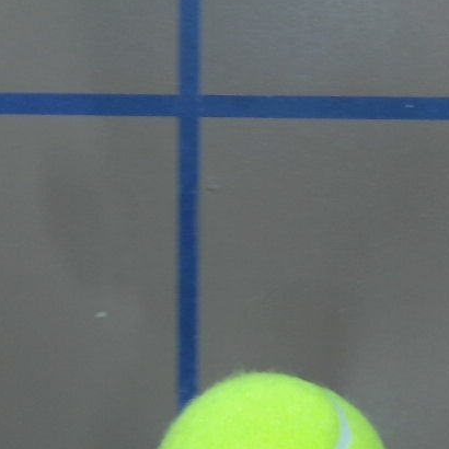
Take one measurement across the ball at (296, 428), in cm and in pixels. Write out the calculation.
Physical size ≈ 5.3 cm
Edge pixels: (169, 428), (373, 428)
Apparent size = 373 − 169 = 204 px
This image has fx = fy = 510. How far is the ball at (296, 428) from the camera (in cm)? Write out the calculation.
Distance from the camera = focal length × physical size / apparent size = 510 × 5.3 / 204 = 13.2 cm
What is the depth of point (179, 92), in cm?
26.0
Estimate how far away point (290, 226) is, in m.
0.26
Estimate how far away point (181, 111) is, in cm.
26.0
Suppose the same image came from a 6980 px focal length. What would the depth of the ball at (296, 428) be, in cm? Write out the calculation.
Distance from the camera = focal length × physical size / apparent size = 6980 × 5.3 / 204 = 181.3 cm
